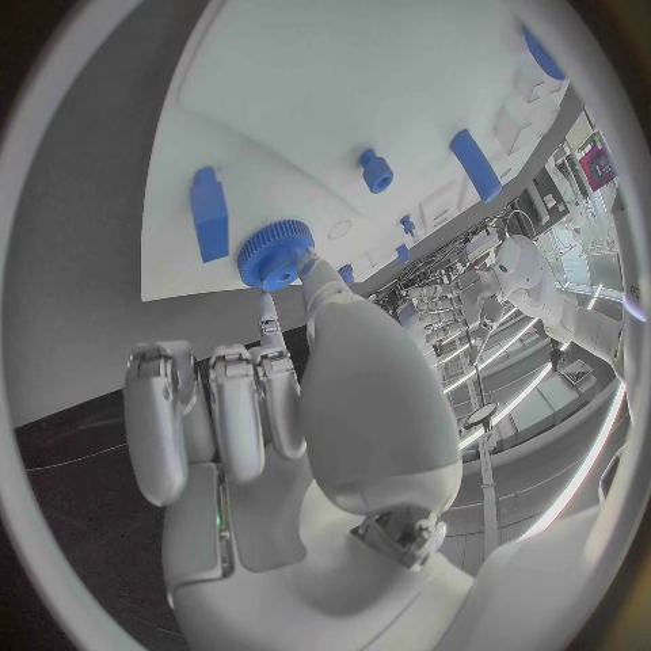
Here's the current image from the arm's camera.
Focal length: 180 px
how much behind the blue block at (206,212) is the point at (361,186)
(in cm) 4.2 cm
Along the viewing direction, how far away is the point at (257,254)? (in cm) 11.0 cm
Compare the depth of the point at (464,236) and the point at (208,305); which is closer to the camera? the point at (208,305)
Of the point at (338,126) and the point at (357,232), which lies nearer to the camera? the point at (338,126)
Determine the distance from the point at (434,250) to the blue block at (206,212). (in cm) 66.5 cm
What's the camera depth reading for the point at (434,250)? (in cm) 53.0 cm
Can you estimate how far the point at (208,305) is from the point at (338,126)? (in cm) 17.4 cm
